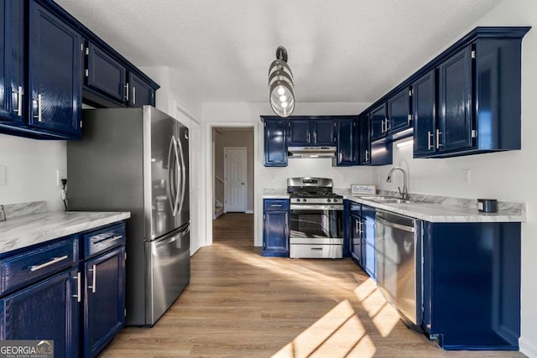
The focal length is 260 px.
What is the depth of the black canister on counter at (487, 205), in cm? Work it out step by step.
Opposite edges: (477, 205), (497, 205)
Actual span ≈ 15.3 cm
Apparent span = 497 - 477 = 20 px
Depth = focal length · actual span / apparent span = 260 · 15.3 / 20 = 198.9 cm
